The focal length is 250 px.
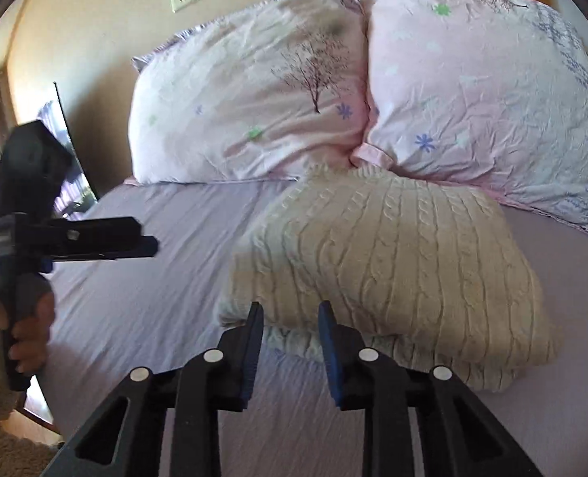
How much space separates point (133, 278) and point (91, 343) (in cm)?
9.3

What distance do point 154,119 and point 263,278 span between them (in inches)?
16.93

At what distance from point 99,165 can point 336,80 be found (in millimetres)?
995

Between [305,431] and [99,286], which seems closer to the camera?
[305,431]

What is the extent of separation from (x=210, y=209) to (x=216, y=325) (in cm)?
19.9

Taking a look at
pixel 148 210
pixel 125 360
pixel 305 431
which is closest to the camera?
pixel 305 431

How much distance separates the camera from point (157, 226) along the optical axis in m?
0.329

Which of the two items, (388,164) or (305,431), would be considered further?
(388,164)

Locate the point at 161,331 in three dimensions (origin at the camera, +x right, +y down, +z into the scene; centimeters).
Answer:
(-11.4, 7.9, 18.0)

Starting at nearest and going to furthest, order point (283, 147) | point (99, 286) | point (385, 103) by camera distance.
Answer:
point (99, 286) < point (385, 103) < point (283, 147)

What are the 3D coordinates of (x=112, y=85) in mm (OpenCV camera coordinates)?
(-613, -529, 549)

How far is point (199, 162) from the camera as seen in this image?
1.271 feet

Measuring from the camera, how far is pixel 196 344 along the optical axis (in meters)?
0.169

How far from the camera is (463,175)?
0.261m

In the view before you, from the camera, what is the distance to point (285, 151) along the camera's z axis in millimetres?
332

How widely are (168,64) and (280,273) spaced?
1.600 feet

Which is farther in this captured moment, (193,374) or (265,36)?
(265,36)

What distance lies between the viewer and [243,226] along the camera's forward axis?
0.937 feet

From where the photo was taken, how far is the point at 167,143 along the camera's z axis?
0.389 metres

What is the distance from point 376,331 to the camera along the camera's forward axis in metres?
0.131

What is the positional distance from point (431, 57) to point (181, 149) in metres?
0.410

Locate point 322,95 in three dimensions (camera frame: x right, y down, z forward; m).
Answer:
(0.040, -0.201, 0.306)

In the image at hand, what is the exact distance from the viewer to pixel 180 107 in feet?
1.177
